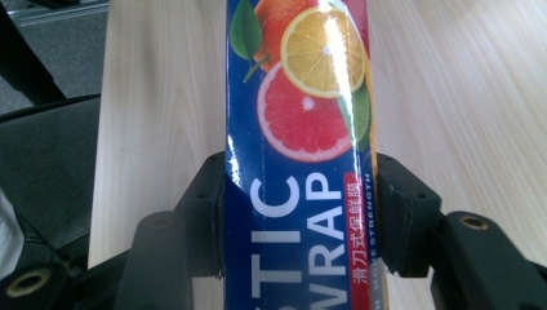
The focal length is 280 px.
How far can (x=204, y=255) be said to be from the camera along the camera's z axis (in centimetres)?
6.9

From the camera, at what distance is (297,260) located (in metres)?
0.07

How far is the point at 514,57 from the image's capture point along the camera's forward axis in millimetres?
258

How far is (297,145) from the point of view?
2.75 inches

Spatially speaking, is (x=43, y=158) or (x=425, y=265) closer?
(x=425, y=265)

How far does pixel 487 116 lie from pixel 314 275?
24.9 cm

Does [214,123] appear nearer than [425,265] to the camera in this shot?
No

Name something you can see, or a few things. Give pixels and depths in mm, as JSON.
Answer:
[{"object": "plastic wrap box", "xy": [299, 194], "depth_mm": 68}]

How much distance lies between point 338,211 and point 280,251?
0.055ft

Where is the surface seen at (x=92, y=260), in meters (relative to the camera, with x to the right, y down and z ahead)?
(-0.129, 0.075, 0.198)

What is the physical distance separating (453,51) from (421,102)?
71 millimetres

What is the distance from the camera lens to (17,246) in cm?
30.2

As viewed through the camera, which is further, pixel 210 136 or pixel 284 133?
pixel 210 136

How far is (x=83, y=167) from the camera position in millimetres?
341

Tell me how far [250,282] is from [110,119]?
0.761 feet

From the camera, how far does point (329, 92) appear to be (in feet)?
0.24

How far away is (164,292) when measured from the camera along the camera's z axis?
46 mm

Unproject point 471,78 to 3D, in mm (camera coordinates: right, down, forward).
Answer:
(179, -69, 251)
